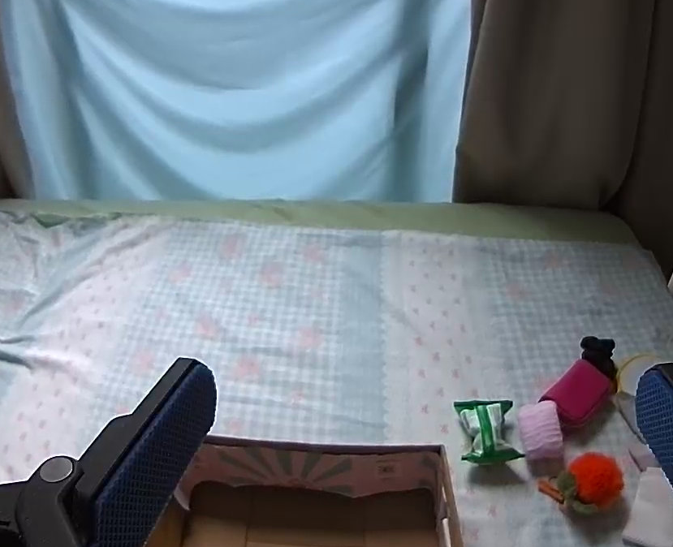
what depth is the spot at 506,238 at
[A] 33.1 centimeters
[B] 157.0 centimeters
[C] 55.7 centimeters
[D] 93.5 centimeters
[D] 93.5 centimeters
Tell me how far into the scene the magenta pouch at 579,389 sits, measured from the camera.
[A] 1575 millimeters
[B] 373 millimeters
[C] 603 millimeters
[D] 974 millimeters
[C] 603 millimeters
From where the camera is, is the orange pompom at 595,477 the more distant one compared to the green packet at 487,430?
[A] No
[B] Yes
[A] No
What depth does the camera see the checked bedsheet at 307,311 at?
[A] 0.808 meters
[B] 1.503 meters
[A] 0.808 meters
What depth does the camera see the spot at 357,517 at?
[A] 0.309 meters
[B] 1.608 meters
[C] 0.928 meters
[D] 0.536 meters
[D] 0.536 meters
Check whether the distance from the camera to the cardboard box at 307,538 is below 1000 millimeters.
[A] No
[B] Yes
[B] Yes
